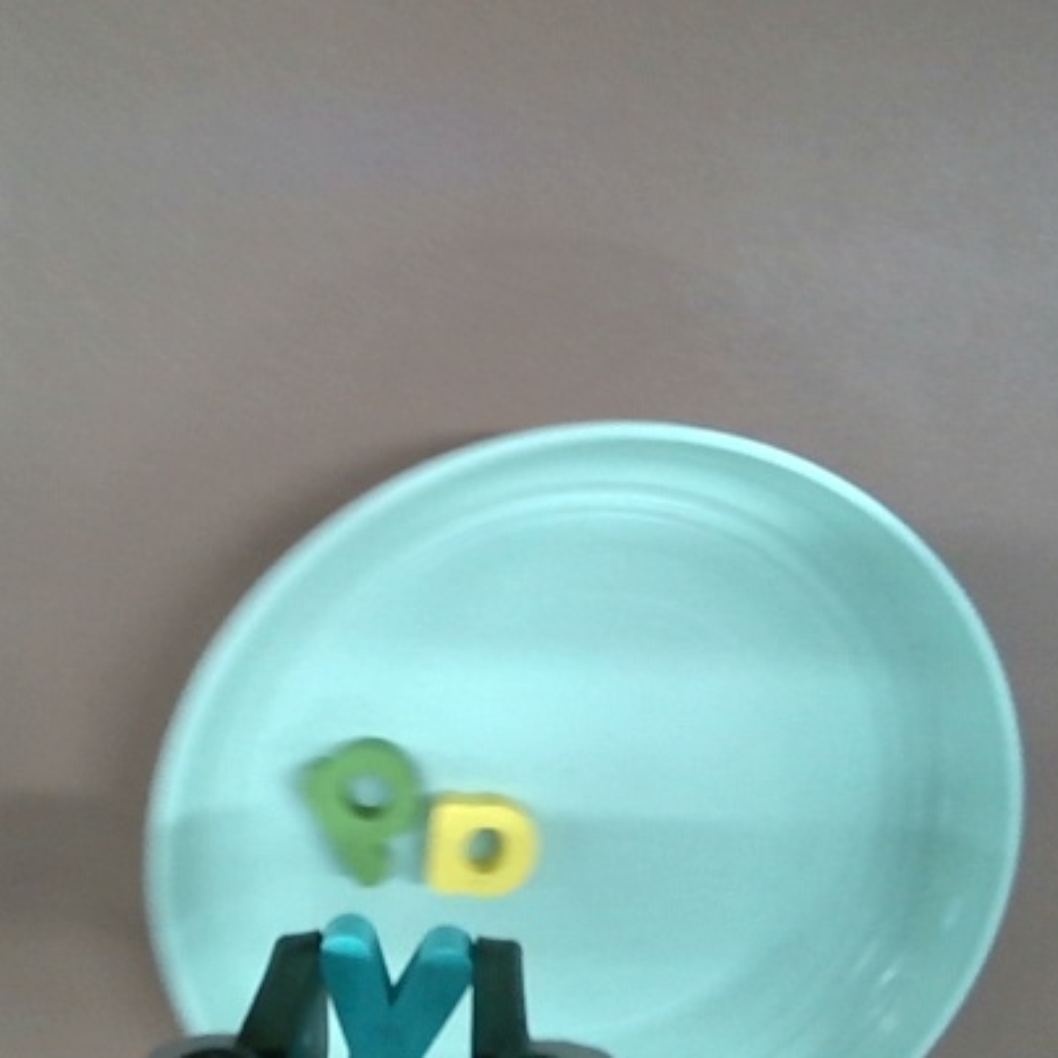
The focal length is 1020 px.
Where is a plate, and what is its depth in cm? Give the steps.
Position in the image: (658, 635)
Edge pixels: (189, 684), (1020, 827)
Apparent size = sqrt((1020 - 189)^2 + (827 - 684)^2) = 843 px
Actual size ≈ 19.2 cm
Distance from the camera = focal length * actual size / apparent size = 1020 * 19.2 / 843 = 23.2 cm
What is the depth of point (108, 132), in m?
0.202
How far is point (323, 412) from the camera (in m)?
0.221
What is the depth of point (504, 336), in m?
0.221
